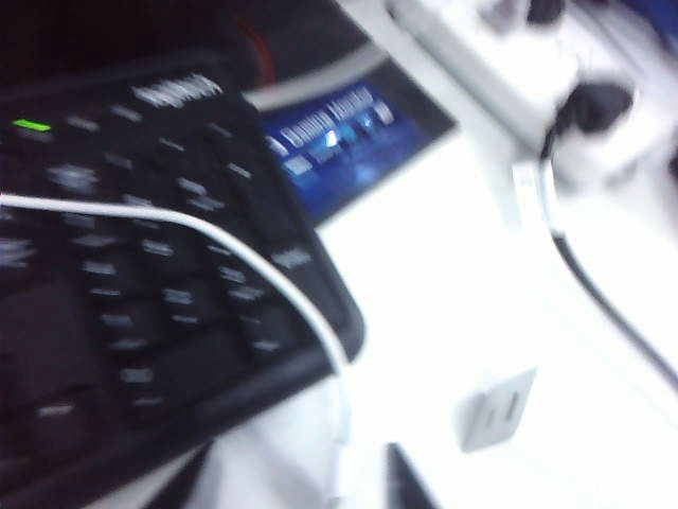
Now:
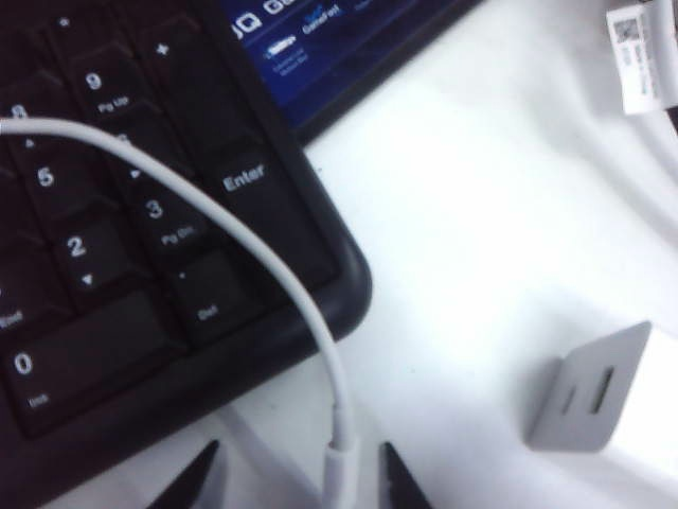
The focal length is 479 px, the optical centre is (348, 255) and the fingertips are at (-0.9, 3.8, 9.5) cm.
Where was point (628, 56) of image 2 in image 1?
[525, 196]
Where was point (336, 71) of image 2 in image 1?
[338, 189]
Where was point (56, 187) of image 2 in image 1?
[169, 256]
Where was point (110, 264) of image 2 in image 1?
[208, 311]
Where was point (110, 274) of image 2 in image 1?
[208, 317]
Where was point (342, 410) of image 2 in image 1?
[347, 416]
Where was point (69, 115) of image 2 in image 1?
[177, 208]
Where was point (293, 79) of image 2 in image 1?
[310, 191]
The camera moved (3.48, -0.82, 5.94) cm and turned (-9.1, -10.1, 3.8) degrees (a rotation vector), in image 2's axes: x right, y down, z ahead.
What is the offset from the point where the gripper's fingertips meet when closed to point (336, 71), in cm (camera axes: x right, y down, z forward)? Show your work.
In image 1: (338, 189)
Lens distortion: small
With the camera's turn undone = (338, 189) rotated by (9.1, 10.1, -3.8) degrees = (417, 106)
Disparity in x = 417 - 336 = 81 px
Pixels from centre = 417 - 348 = 69 px
Depth = (focal length × move right - pixels from centre × move ahead) / disparity = (479 × 3.48 - 69 × 5.94) / 81 = (1666.92 - 409.86) / 81 = 1257.06 / 81 = 15.5 cm
Right of the camera = (x - centre x) × depth / focal length = (336 - 348) × 15.5 / 479 = -0.4 cm
Down from the camera = (y - centre y) × depth / focal length = (71 - 255) × 15.5 / 479 = -6.0 cm
Offset = (right, down, depth) - fingertips = (-0.4, -6.0, 15.5) - (-0.9, 3.8, 9.5) = (0.5, -9.8, 6.0) cm
Is that point where the fingertips would close? no
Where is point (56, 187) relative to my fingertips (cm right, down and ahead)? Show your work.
In image 1: (169, 256)
Lens distortion: small
With the camera's turn undone = (169, 256) rotated by (9.1, 10.1, -3.8) degrees = (257, 190)
Disparity in x = 257 - 56 = 201 px
Pixels from centre = 257 - 348 = -91 px
Depth = (focal length × move right - pixels from centre × move ahead) / disparity = (479 × 3.48 - (-91) × 5.94) / 201 = (1666.92 - (-540.54)) / 201 = 2207.46 / 201 = 11.0 cm
Right of the camera = (x - centre x) × depth / focal length = (56 - 348) × 11.0 / 479 = -6.7 cm
Down from the camera = (y - centre y) × depth / focal length = (187 - 255) × 11.0 / 479 = -1.6 cm
Offset = (right, down, depth) - fingertips = (-6.7, -1.6, 11.0) - (-0.9, 3.8, 9.5) = (-5.8, -5.4, 1.5) cm
Is that point where the fingertips would close? no
